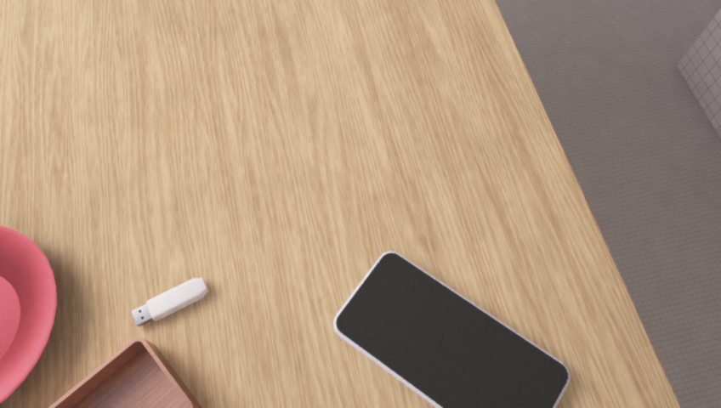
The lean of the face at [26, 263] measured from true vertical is 67 degrees.
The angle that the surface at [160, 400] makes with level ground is 0 degrees.
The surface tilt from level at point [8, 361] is 27 degrees.
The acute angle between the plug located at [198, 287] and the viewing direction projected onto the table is 64 degrees.
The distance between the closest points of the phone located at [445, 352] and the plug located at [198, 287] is 9.5 cm.
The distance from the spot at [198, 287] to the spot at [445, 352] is 18.0 cm.
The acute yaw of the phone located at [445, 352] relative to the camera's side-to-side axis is 36 degrees.
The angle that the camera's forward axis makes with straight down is 25 degrees.
